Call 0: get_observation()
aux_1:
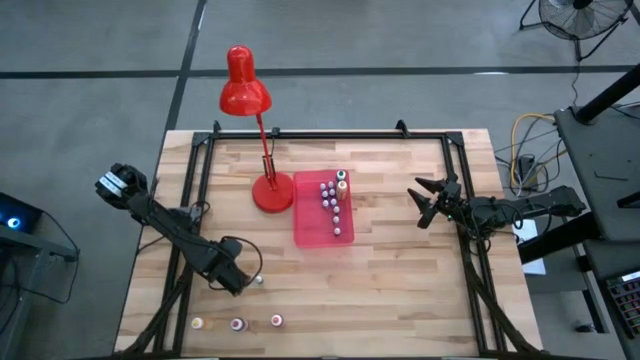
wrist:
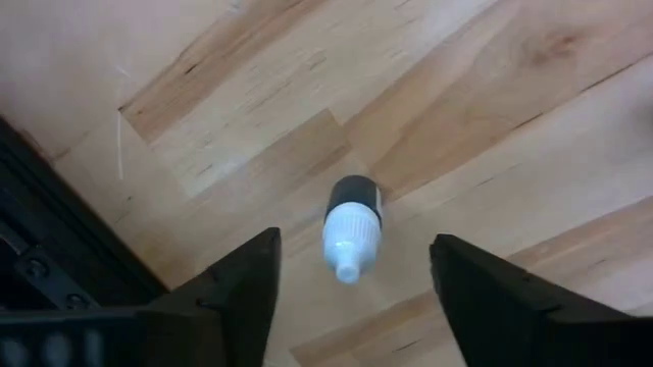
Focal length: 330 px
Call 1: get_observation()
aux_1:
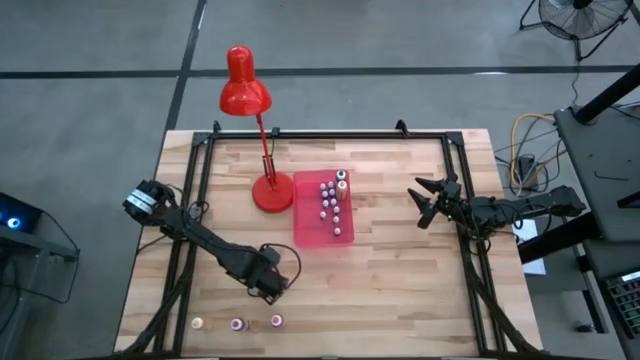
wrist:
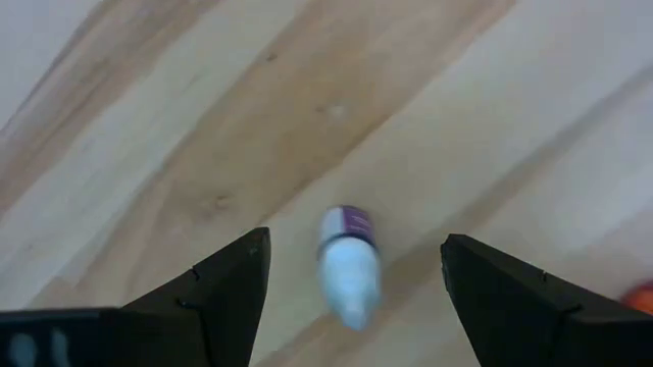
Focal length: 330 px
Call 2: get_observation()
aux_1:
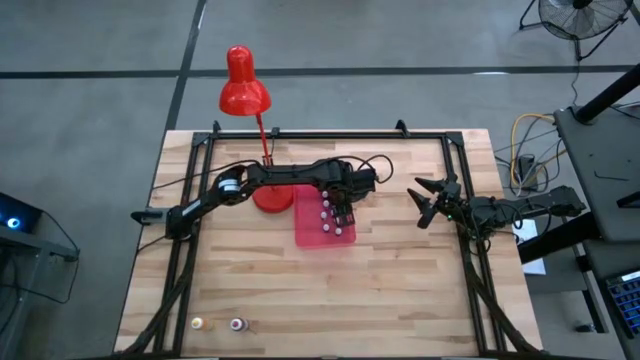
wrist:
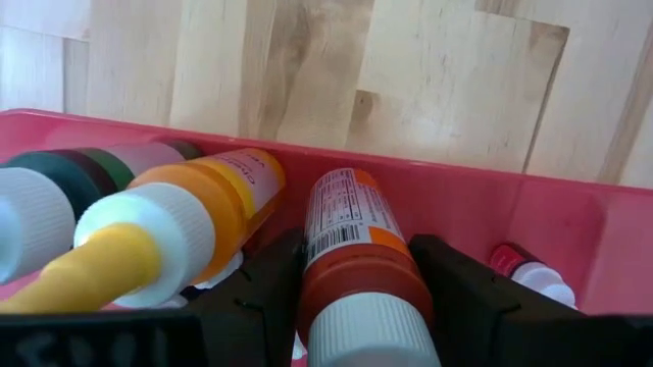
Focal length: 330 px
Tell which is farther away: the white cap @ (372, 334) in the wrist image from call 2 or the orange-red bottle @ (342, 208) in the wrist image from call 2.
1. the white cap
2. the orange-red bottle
2. the orange-red bottle
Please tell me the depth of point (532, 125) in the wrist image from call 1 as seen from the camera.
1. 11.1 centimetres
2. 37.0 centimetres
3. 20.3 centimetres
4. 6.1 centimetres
1. 11.1 centimetres
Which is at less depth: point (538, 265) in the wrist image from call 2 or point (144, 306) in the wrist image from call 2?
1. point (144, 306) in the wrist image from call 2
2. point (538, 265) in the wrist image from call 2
1. point (144, 306) in the wrist image from call 2
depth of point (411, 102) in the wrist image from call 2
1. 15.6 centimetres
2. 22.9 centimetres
1. 15.6 centimetres
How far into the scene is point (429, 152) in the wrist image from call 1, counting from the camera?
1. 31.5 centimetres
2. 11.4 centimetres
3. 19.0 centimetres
2. 11.4 centimetres
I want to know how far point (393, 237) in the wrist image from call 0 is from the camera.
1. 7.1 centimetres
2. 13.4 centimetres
2. 13.4 centimetres
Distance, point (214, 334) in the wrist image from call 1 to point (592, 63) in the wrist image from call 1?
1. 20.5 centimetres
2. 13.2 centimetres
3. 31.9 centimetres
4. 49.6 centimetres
2. 13.2 centimetres
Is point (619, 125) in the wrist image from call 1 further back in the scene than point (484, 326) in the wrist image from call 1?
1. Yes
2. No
1. Yes
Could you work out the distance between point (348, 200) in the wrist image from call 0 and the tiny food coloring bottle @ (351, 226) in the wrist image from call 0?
1.3 centimetres
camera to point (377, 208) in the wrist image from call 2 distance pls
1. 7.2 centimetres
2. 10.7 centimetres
2. 10.7 centimetres
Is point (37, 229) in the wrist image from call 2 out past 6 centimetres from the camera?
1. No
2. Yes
2. Yes
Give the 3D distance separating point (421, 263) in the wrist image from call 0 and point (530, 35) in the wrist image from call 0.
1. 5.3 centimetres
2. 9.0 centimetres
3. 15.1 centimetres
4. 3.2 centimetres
2. 9.0 centimetres
